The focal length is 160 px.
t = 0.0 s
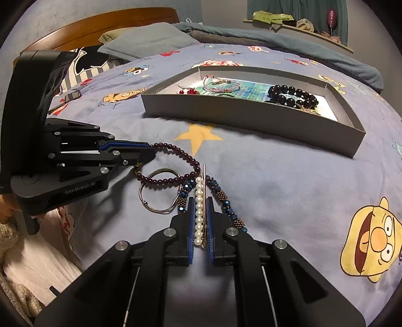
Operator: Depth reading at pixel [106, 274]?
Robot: Roughly 46 millimetres
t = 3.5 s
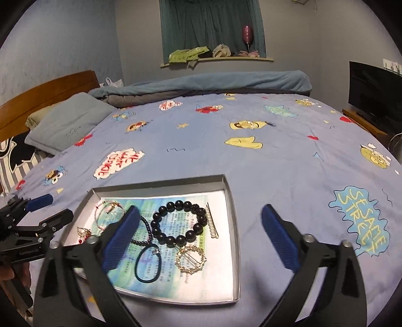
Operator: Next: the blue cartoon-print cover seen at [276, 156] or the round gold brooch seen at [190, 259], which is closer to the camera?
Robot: The round gold brooch
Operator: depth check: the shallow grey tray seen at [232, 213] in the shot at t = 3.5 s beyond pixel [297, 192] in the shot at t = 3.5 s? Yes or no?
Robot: No
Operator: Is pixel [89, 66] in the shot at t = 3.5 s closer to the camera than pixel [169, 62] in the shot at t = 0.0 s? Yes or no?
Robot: No
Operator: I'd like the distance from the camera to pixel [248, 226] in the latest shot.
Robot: Roughly 198 millimetres
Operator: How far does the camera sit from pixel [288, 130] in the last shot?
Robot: Roughly 422 millimetres
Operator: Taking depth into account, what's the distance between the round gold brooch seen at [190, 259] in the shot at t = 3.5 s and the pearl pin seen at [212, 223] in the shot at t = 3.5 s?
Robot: Roughly 63 millimetres
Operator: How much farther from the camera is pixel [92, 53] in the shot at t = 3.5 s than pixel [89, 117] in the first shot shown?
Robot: 926 millimetres
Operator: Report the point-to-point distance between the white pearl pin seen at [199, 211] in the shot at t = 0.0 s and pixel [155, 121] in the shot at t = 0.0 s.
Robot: Roughly 140 millimetres
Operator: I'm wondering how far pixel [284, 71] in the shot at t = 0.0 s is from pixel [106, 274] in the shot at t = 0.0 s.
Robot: Roughly 362 millimetres
